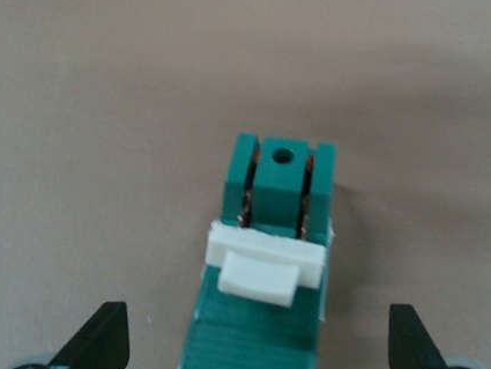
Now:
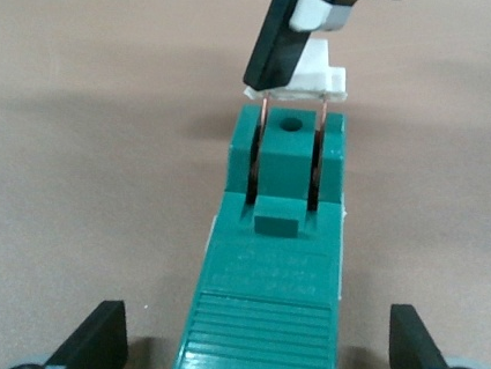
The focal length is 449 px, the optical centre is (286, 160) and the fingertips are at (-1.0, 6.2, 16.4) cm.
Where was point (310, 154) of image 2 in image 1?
[300, 187]
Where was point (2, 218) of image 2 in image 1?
[11, 222]
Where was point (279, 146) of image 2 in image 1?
[271, 179]
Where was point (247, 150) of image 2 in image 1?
[242, 183]
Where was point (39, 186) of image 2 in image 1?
[47, 193]
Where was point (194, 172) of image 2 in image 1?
[195, 184]
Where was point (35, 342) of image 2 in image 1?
[39, 342]
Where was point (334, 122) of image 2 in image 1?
[324, 154]
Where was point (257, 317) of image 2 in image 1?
[245, 346]
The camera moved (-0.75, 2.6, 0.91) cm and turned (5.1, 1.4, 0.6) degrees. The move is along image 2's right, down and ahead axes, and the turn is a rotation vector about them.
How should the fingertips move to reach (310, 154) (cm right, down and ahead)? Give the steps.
Match in image 1: (300, 187)
Lens distortion: small
With the camera's turn undone = (300, 187) rotated by (-5.1, -1.4, -0.6) degrees = (290, 227)
Disparity in y = 227 - 154 = 73 px
Pixels from centre = 227 - 160 = 67 px
Depth = (focal length * move down - pixels from centre * move ahead) / disparity = (449 * 2.6 - 67 * 0.91) / 73 = (1167.4 - 60.97) / 73 = 1106.43 / 73 = 15.2 cm
Right of the camera = (x - centre x) * depth / focal length = (310 - 286) * 15.2 / 449 = 0.8 cm
Down from the camera = (y - centre y) * depth / focal length = (154 - 160) * 15.2 / 449 = -0.2 cm
From the fingertips = (right, down, depth) - fingertips = (0.8, -0.2, 15.2) - (-1.0, 6.2, 16.4) = (1.8, -6.4, -1.2) cm
Is that point where the fingertips would close? no
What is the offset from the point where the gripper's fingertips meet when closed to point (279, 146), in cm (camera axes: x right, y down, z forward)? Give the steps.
Match in image 1: (271, 179)
Lens distortion: small
With the camera's turn undone = (271, 179) rotated by (-5.1, -1.4, -0.6) degrees = (260, 220)
Disparity in y = 220 - 146 = 74 px
Pixels from centre = 220 - 160 = 60 px
Depth = (focal length * move down - pixels from centre * move ahead) / disparity = (449 * 2.6 - 60 * 0.91) / 74 = (1167.4 - 54.6) / 74 = 1112.8 / 74 = 15.0 cm
Right of the camera = (x - centre x) * depth / focal length = (279 - 286) * 15.0 / 449 = -0.2 cm
Down from the camera = (y - centre y) * depth / focal length = (146 - 160) * 15.0 / 449 = -0.5 cm
From the fingertips = (right, down, depth) - fingertips = (-0.2, -0.5, 15.0) - (-1.0, 6.2, 16.4) = (0.8, -6.7, -1.4) cm
Is that point where the fingertips would close? no
